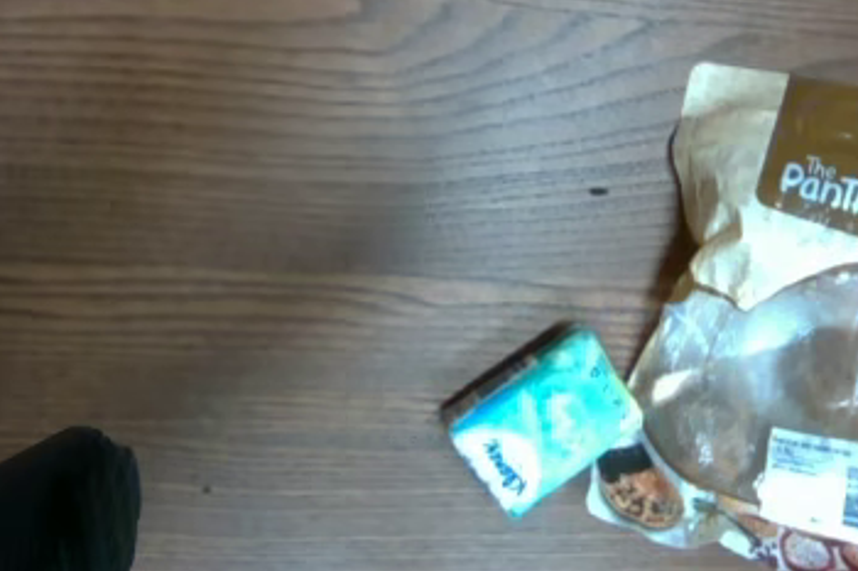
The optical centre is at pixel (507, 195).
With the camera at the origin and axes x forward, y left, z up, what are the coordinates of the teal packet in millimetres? (342, -17, -92)
